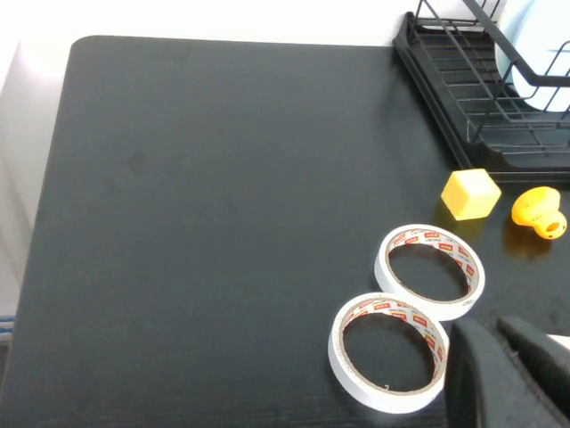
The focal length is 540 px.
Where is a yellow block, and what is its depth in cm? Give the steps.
Location: (472, 193)
Edges: (442, 197), (499, 191)
Size in pixels = √((499 − 442)² + (197 − 191)²) = 57 px
True size ≈ 5.4 cm
Distance = focal length × true size ÷ size in pixels = 540 × 5.4 ÷ 57 = 51.2 cm
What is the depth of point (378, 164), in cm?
58.1
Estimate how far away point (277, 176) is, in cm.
54.7
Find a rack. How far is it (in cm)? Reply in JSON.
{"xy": [493, 133], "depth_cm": 63.8}
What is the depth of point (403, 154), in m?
0.599
